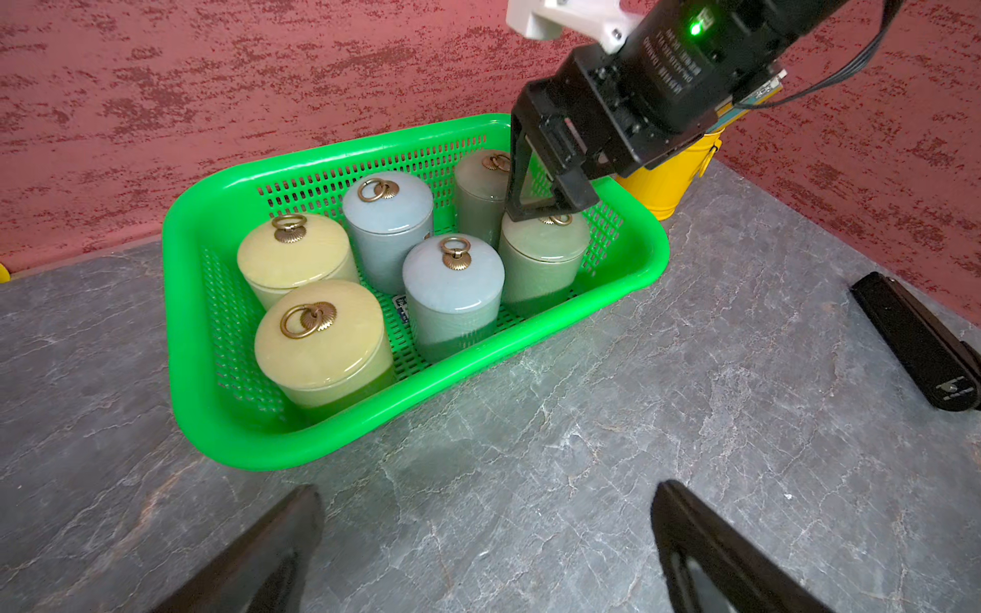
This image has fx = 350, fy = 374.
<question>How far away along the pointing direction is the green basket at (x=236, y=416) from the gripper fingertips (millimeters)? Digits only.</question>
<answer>90</answer>
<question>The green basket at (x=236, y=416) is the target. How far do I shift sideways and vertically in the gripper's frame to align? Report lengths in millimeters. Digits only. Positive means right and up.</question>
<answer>-146, -58</answer>
